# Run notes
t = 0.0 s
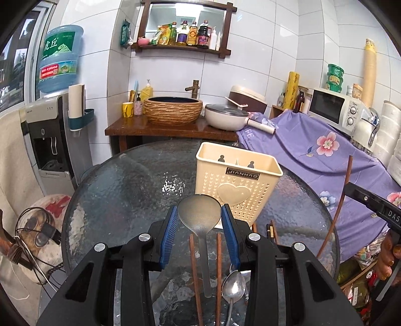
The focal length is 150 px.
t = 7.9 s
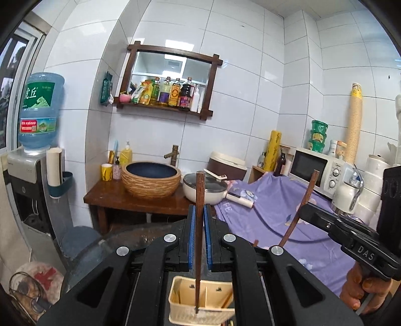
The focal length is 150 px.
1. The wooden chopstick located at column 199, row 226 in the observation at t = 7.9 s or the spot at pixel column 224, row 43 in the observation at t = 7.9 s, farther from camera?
the spot at pixel column 224, row 43 in the observation at t = 7.9 s
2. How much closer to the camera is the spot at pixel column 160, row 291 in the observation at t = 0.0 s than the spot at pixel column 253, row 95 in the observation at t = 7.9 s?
104.8 cm
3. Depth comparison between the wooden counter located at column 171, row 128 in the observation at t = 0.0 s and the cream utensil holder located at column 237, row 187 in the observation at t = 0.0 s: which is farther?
the wooden counter
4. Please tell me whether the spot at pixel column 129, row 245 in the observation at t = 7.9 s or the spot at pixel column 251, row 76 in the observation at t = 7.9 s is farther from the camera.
the spot at pixel column 251, row 76 in the observation at t = 7.9 s
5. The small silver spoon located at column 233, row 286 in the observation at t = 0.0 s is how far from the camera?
about 18.5 cm
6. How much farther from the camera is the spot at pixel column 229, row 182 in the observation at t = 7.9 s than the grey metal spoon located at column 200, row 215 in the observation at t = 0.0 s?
94.7 cm
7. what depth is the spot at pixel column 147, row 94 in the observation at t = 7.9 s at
about 96.1 cm
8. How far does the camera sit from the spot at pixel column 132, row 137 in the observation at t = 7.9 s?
about 110.2 cm
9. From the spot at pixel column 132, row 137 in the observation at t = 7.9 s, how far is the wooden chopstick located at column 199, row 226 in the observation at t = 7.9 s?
about 115.7 cm
